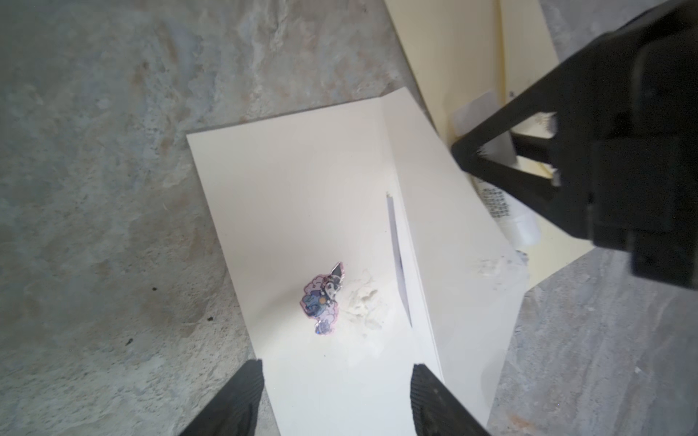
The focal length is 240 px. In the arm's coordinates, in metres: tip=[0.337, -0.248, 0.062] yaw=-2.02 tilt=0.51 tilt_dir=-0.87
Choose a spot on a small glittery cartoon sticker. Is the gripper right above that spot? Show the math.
Small glittery cartoon sticker: pixel (318, 303)
Where the gripper would land: (314, 322)
Error right in the image ≈ 0.001 m
Error up in the image ≈ 0.011 m
Image right, in the arm's axes = (cos(yaw), sin(yaw)) = (cos(-2.02), sin(-2.02)) = (-0.434, -0.901)
Image up, in the arm's axes = (-sin(yaw), cos(yaw)) = (0.901, -0.434)
Move = error right × image right + error up × image up = 0.001 × (-0.434, -0.901) + 0.011 × (0.901, -0.434) = (0.009, -0.006) m
Target = tip + move = (0.337, -0.248) + (0.009, -0.006) = (0.346, -0.254) m
Distance to move = √(0.009² + (-0.006)²) = 0.011 m
Lined up (within 0.02 m)? 0.011 < 0.02, so yes
